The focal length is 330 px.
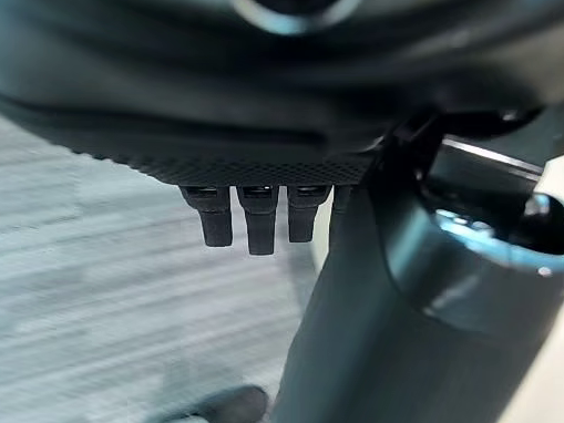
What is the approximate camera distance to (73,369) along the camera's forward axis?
525 millimetres

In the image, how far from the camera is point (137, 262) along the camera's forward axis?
1.942 feet

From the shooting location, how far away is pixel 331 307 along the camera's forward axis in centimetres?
7.7

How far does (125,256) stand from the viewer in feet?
1.944

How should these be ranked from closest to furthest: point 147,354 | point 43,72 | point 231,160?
1. point 43,72
2. point 231,160
3. point 147,354

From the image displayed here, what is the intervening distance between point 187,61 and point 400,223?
0.046 m

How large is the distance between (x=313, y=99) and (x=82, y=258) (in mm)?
640

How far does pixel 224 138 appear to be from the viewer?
0.064 metres

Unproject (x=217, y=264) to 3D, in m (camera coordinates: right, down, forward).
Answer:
(-0.118, 0.097, 0.613)

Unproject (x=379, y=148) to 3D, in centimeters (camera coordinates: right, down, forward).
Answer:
(2.1, -1.4, 7.3)

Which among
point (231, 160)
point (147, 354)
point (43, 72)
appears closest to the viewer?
point (43, 72)

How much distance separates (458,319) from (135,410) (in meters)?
0.603

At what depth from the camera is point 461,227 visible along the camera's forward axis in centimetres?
6.0

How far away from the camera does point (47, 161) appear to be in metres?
0.627

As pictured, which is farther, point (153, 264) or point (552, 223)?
point (153, 264)

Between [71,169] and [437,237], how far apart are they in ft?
2.333

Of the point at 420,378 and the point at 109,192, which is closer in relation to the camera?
the point at 420,378

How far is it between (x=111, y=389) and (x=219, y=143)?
0.601 meters

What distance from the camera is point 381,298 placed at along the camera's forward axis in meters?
0.066

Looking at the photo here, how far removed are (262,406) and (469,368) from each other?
570 millimetres

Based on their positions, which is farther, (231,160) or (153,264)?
(153,264)

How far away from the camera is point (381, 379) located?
0.228ft

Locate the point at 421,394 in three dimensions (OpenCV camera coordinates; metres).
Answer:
(0.028, 0.037, 0.067)
